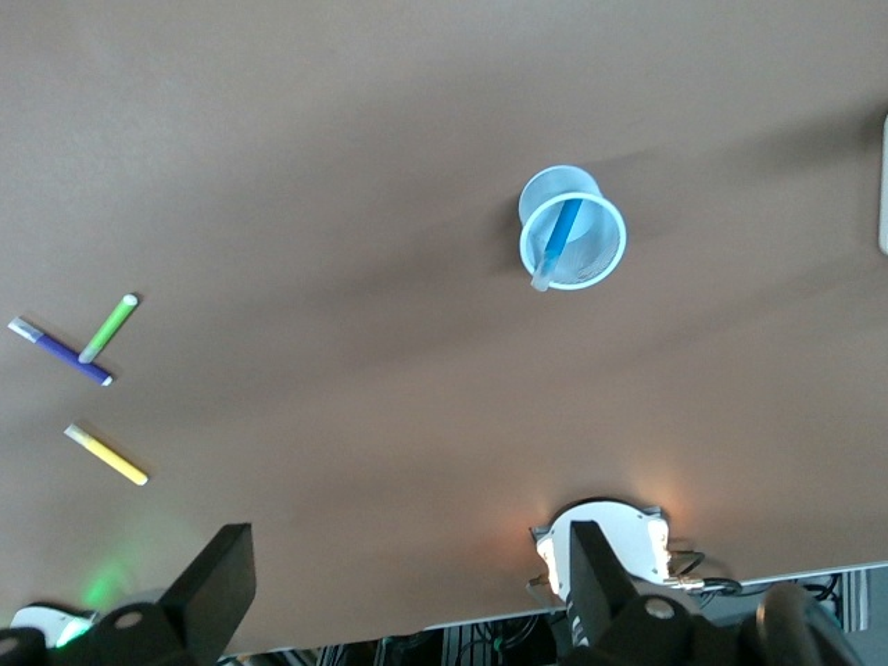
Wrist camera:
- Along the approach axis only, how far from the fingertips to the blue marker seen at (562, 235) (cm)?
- It's 34.3 cm.
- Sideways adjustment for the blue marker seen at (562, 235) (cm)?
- From here, 12.0 cm right.
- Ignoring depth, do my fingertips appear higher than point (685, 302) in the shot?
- No.
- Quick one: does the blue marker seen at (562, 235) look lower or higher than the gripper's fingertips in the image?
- The blue marker seen at (562, 235) is higher in the image.
